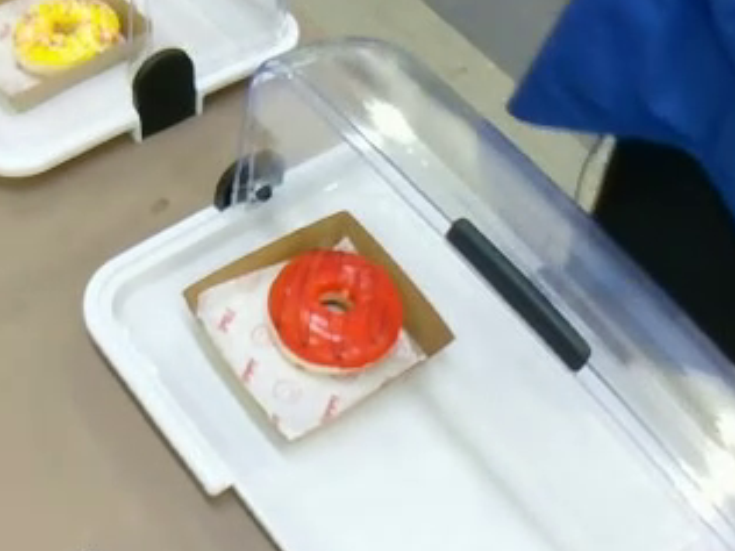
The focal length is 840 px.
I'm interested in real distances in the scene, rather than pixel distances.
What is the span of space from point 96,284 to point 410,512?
0.850 feet

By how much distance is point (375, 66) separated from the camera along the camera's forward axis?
1.646ft

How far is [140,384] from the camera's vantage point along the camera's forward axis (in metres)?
0.52

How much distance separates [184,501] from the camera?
1.666ft

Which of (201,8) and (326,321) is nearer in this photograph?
(326,321)

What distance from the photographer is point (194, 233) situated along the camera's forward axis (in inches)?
23.19

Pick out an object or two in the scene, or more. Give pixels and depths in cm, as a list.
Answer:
- red donut [336,308]: 56.8 cm

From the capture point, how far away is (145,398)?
51.6 cm

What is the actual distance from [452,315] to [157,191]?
244 millimetres

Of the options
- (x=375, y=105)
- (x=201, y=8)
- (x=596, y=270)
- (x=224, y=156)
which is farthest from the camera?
(x=201, y=8)

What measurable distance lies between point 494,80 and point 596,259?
1.80m

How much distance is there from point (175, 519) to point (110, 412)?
0.09 metres

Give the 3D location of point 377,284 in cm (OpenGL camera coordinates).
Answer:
(0.7, -0.6, -57.6)

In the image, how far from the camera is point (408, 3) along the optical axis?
2.26 m

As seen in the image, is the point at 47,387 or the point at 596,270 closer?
the point at 596,270

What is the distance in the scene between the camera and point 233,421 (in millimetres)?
534

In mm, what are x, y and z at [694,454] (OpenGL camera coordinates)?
(158, -83, -379)

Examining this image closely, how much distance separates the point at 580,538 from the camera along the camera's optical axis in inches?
20.96
